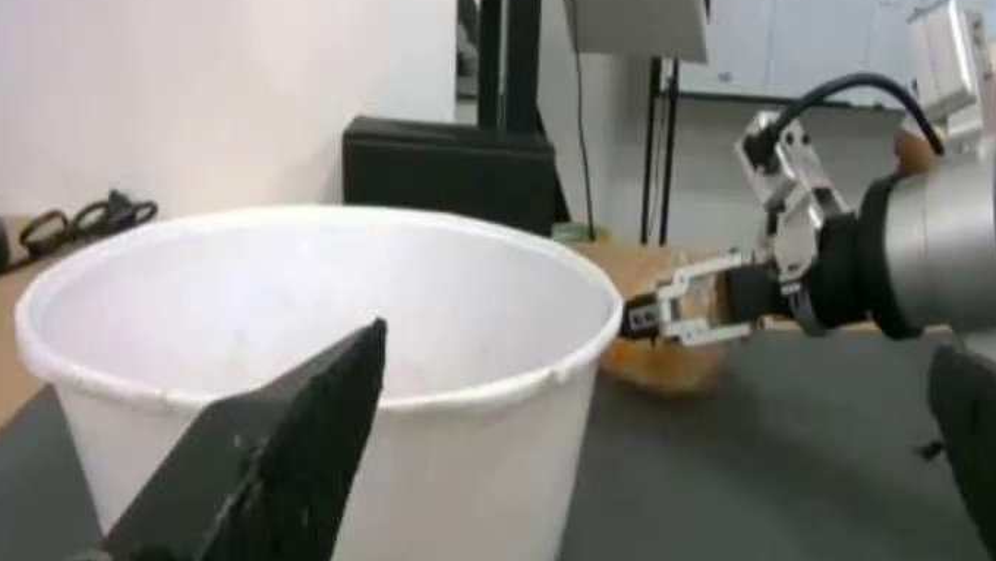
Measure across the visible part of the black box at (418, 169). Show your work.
Actual span ≈ 20.3 cm
Endpoints: (343, 161), (557, 186)
Span in pixels = √((557 − 343)² + (186 − 161)²) = 215 px
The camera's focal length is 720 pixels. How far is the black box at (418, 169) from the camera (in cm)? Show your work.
Distance = focal length × actual span / span in pixels = 720 × 20.3 / 215 = 68.0 cm
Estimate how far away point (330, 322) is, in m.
0.405
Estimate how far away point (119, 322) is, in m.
0.309
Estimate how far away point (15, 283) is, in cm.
56.7
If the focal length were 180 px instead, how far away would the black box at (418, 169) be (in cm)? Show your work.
Distance = focal length × actual span / span in pixels = 180 × 20.3 / 215 = 17.0 cm
